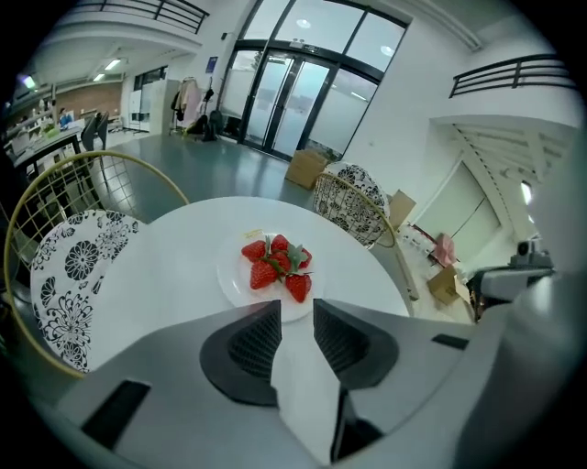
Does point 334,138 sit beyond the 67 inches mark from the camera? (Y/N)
Y
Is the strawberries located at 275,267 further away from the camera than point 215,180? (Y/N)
N
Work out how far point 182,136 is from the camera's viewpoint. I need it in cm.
246.2 centimetres
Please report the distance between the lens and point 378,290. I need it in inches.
9.2 inches
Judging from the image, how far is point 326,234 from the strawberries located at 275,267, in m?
0.184 metres
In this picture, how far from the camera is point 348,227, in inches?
23.2 inches
